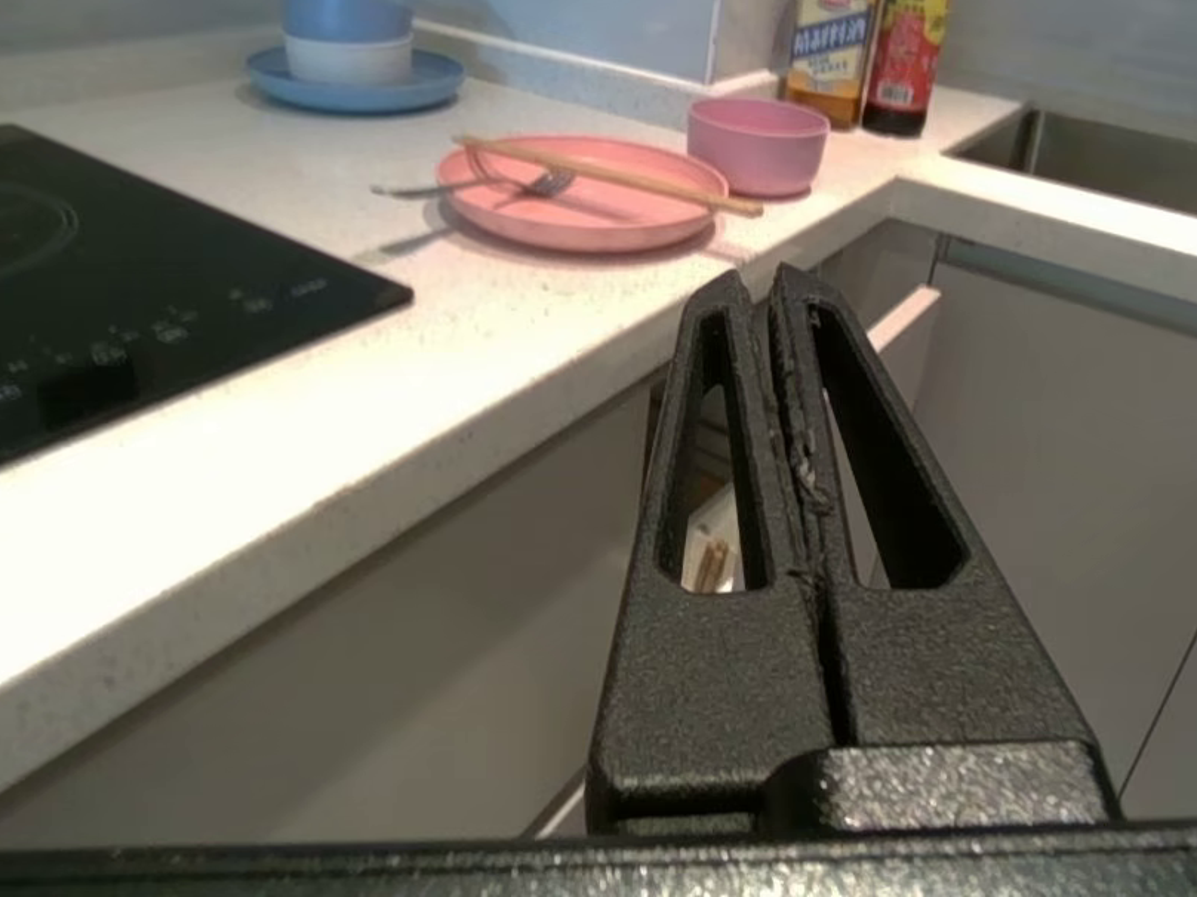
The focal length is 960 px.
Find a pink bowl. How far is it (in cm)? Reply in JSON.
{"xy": [759, 136], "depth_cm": 72.1}
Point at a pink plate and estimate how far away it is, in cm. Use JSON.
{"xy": [627, 225], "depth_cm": 59.3}
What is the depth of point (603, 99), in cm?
94.1
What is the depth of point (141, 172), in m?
0.642
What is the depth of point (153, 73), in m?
0.837
